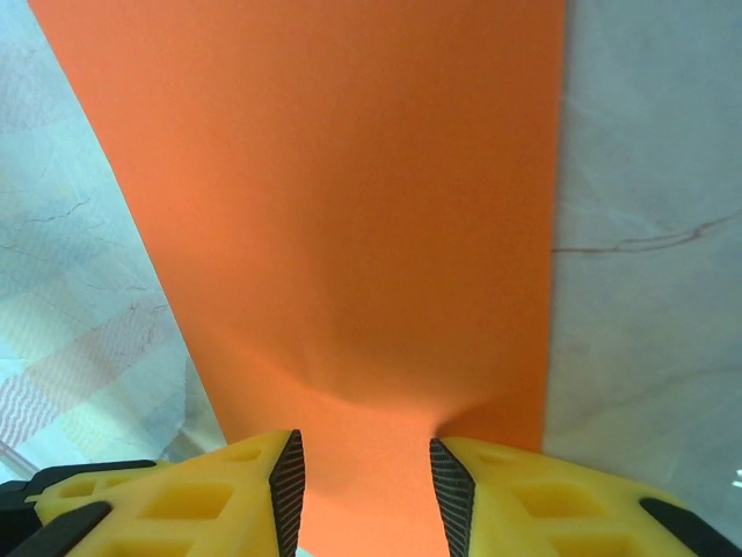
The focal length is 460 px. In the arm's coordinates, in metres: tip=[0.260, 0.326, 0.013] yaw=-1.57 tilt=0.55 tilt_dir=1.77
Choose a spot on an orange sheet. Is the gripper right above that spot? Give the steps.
Orange sheet: at (333, 165)
Going straight down, the gripper lands at: (387, 431)
Error right in the picture ~ -0.009 m
Error up in the picture ~ 0.057 m
Picture right, in the arm's axes = (cos(yaw), sin(yaw)) = (cos(-1.57), sin(-1.57)) = (0.001, -1.000)
Picture up, in the arm's axes = (-sin(yaw), cos(yaw)) = (1.000, 0.001)
Move = error right * picture right + error up * picture up = -0.009 * (0.001, -1.000) + 0.057 * (1.000, 0.001) = (0.057, 0.009) m
Target = tip + move = (0.260, 0.326) + (0.057, 0.009) = (0.317, 0.335) m
Length of the move = sqrt(0.057**2 + 0.009**2) = 0.058 m
Lined up (within 0.02 m)? 0.058 >= 0.02, so no
